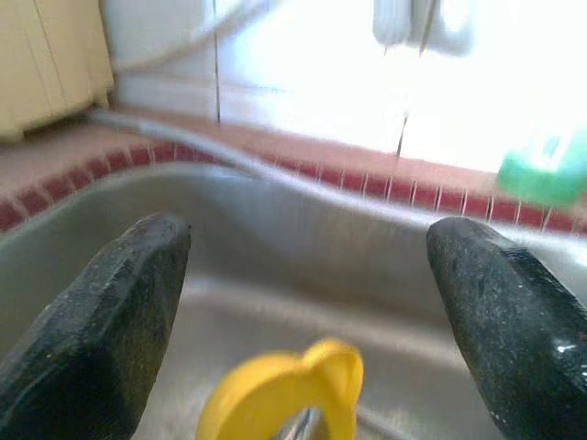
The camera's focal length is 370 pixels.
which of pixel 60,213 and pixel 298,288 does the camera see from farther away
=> pixel 298,288
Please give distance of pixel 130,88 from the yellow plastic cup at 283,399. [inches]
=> roughly 14 inches
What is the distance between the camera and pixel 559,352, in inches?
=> roughly 2 inches
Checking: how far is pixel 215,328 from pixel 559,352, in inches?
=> roughly 12 inches
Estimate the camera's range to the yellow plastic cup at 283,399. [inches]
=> roughly 9 inches
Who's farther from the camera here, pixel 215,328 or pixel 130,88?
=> pixel 130,88
